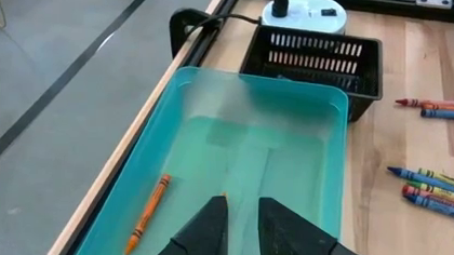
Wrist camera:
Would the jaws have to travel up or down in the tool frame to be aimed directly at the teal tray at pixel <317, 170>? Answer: down
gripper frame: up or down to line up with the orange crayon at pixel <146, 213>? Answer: down
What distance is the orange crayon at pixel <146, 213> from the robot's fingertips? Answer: 244 mm
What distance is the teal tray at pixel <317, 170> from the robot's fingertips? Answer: 283 mm
